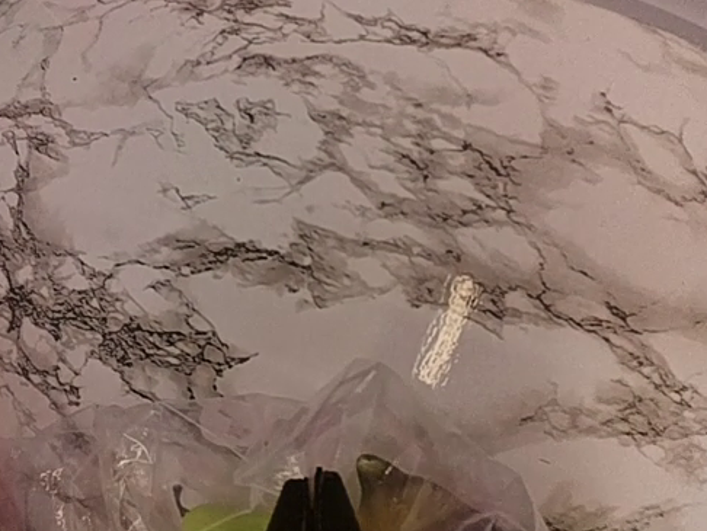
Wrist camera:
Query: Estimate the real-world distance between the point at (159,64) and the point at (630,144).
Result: About 298 mm
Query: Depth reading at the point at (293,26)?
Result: About 293 mm
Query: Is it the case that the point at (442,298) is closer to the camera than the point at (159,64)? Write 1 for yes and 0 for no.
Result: 1
